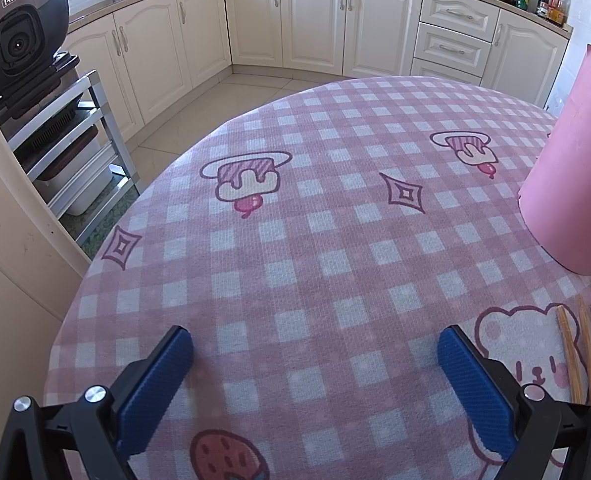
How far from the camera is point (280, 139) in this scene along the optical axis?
0.616 ft

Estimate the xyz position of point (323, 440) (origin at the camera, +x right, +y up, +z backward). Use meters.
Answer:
(0.009, -0.068, -0.087)

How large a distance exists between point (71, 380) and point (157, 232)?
8.6 cm

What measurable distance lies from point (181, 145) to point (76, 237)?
0.891 metres

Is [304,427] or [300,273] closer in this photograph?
[304,427]

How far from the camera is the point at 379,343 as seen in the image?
0.108m

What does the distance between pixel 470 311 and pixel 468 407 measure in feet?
0.161

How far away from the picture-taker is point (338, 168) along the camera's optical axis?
168 millimetres

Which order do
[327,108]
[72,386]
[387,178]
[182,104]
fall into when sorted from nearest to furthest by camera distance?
[72,386]
[387,178]
[327,108]
[182,104]

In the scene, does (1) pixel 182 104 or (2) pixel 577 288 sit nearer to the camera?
(2) pixel 577 288

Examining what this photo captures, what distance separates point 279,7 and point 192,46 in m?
0.554

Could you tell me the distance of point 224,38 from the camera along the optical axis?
164.8 cm

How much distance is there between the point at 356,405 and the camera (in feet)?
0.309

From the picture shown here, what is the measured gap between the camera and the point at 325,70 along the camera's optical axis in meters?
1.663

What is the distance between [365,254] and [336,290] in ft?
0.073

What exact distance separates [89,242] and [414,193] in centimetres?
78.0

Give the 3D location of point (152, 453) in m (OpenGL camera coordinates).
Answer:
(-0.054, -0.077, -0.083)

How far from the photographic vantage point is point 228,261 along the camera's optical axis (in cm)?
13.4

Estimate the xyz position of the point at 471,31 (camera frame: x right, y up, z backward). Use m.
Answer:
(0.864, 1.069, -1.084)

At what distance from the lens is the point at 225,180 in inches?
6.54

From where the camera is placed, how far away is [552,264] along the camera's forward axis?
0.122m

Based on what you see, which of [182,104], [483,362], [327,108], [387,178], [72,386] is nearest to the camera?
[483,362]

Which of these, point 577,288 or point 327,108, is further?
point 327,108
